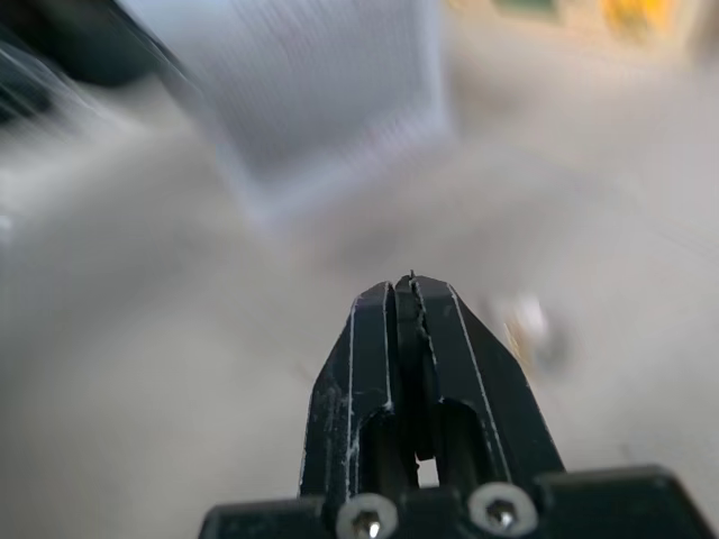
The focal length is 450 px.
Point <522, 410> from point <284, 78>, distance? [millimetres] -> 232 mm
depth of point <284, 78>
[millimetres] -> 246 mm
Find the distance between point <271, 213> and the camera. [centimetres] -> 29.7 cm
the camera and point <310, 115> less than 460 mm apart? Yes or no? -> Yes
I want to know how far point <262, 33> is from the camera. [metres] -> 0.227 m
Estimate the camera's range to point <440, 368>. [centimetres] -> 6.6 cm
